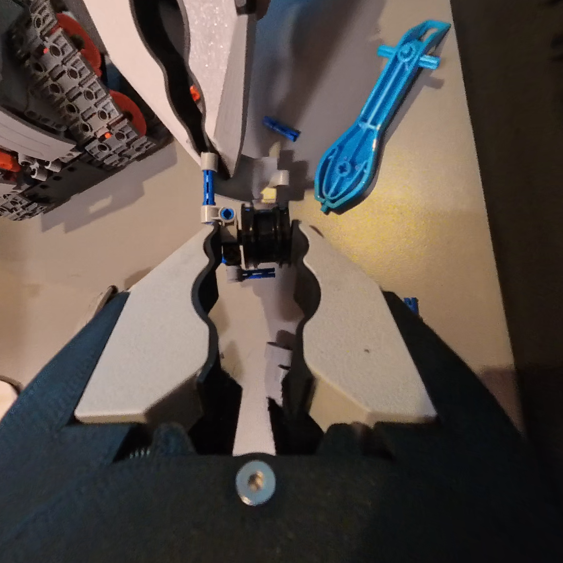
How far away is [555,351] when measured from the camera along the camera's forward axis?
118mm

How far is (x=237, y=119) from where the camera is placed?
0.127 meters

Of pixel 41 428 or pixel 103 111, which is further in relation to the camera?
pixel 103 111

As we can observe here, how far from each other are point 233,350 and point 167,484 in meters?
0.136

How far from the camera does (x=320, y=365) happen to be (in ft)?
0.242

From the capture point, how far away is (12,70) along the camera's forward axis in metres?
0.158

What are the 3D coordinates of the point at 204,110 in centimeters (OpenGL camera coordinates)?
(-3.1, 6.9, -12.2)

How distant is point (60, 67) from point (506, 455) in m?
0.236

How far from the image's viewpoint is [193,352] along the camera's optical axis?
2.94 inches

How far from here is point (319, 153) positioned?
0.551ft

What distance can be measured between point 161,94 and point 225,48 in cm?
3.3

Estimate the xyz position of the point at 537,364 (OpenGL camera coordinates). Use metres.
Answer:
(0.088, -0.028, -0.123)

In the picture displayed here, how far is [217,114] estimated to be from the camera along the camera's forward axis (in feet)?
0.402

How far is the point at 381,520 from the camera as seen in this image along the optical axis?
0.049 m

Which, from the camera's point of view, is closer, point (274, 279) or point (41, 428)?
point (41, 428)

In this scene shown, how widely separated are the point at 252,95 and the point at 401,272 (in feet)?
0.436
